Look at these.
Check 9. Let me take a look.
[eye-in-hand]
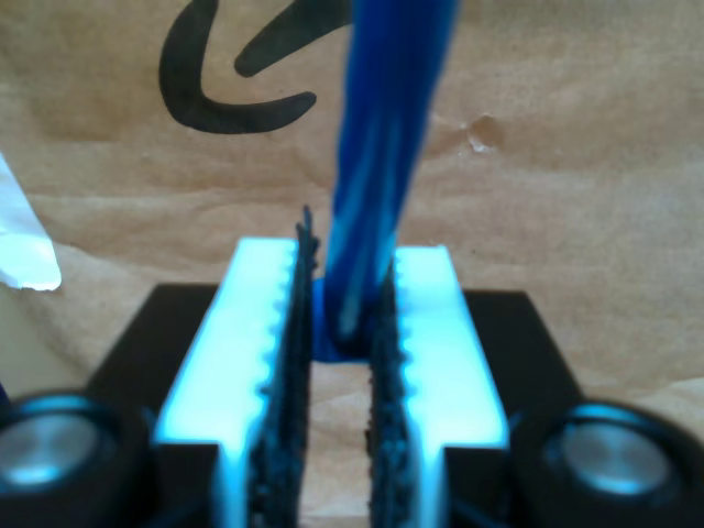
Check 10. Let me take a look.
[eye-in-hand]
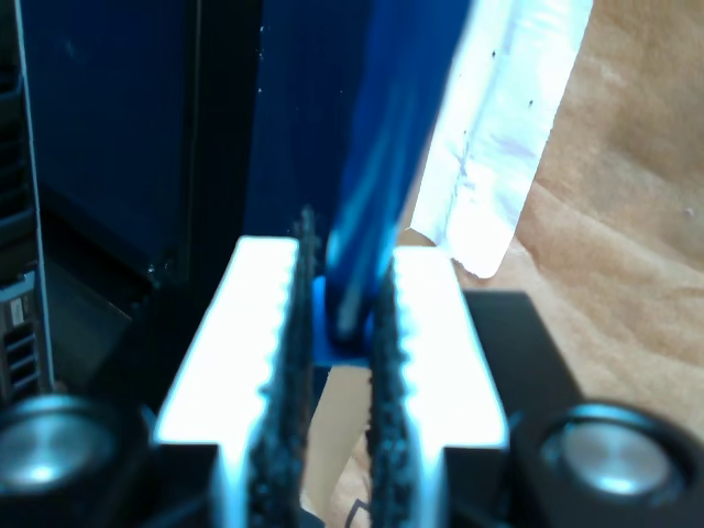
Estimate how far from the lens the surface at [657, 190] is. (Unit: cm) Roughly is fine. Around 23 centimeters
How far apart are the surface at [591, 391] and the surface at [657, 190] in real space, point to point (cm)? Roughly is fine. Around 9 centimeters
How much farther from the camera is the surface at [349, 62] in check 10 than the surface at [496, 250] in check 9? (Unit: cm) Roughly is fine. 5 centimeters
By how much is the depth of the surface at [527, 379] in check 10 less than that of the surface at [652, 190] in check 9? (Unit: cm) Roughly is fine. 18 centimeters
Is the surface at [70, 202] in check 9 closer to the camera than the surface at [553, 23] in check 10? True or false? False
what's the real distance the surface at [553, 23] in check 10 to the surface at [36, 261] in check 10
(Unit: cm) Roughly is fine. Around 24 centimeters
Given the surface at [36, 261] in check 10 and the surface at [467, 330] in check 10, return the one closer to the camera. The surface at [467, 330] in check 10
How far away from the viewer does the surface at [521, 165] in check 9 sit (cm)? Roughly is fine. Around 25 centimeters
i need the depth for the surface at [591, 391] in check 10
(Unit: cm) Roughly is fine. Around 28 centimeters
